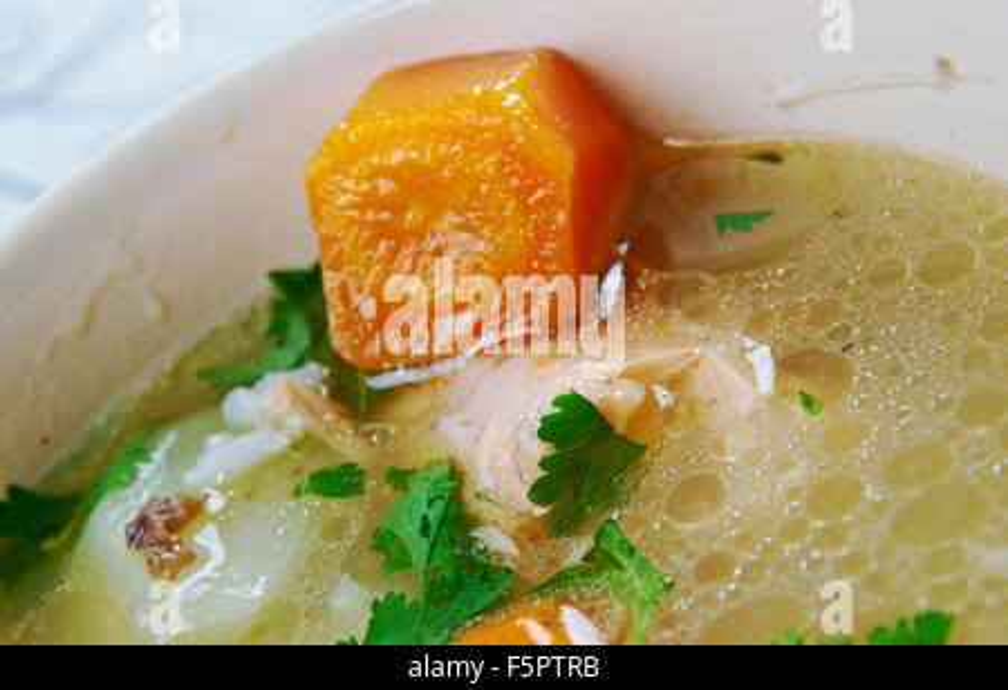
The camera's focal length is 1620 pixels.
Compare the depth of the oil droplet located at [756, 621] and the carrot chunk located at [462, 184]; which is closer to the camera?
The oil droplet
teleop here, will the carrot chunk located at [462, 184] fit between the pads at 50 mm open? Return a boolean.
True
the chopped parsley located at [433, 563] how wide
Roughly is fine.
13 mm
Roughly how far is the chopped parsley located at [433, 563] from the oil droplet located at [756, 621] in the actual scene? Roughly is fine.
31 mm
